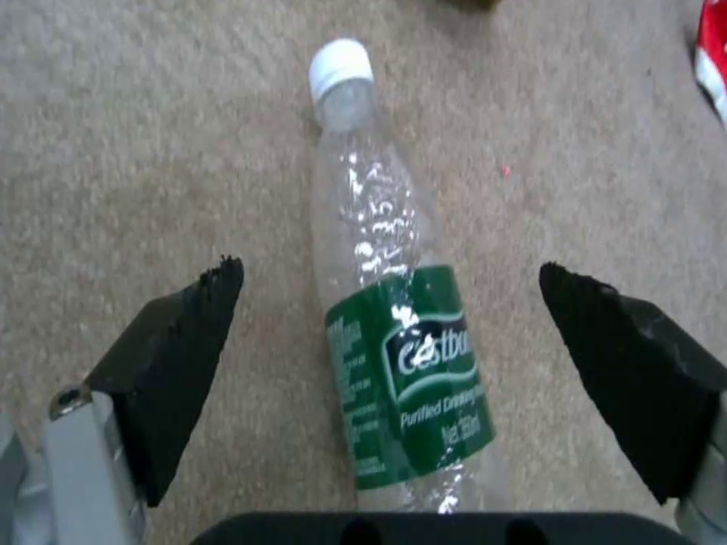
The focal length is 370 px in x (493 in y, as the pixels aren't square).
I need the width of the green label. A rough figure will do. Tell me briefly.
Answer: 0.06 m, roughly.
